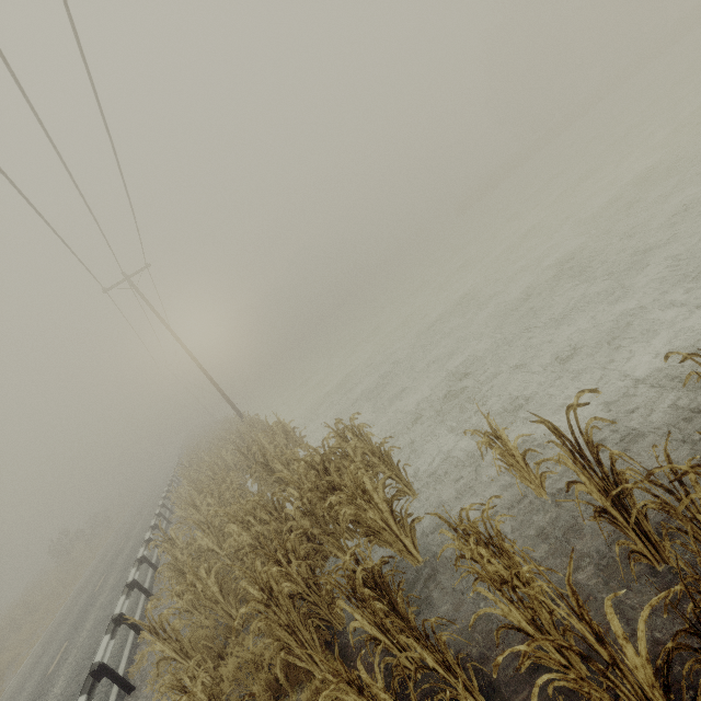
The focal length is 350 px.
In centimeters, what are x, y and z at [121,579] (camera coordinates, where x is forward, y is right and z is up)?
(1519, -994, -994)

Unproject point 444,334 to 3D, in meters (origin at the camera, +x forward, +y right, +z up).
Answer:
(13.39, 3.58, 0.61)

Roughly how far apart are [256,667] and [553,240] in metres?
15.5

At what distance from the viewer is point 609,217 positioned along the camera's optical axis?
11.5 meters

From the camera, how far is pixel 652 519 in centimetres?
362

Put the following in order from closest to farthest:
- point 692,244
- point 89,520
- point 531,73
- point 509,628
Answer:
point 509,628
point 692,244
point 89,520
point 531,73

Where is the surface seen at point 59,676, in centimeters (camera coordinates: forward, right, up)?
(1062, -882, -988)

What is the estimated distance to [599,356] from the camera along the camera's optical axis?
6312 millimetres

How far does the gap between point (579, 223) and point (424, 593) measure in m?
13.8

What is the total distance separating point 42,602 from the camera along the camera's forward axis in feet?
82.9

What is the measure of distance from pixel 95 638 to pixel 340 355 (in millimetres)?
20728

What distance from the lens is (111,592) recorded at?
48.0 ft

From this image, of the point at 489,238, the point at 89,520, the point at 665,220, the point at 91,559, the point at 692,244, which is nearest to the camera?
the point at 692,244

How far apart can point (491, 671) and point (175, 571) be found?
6.95m

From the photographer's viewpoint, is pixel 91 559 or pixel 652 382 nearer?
pixel 652 382

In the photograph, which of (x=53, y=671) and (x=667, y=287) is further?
(x=53, y=671)

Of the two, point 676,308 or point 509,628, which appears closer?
point 509,628
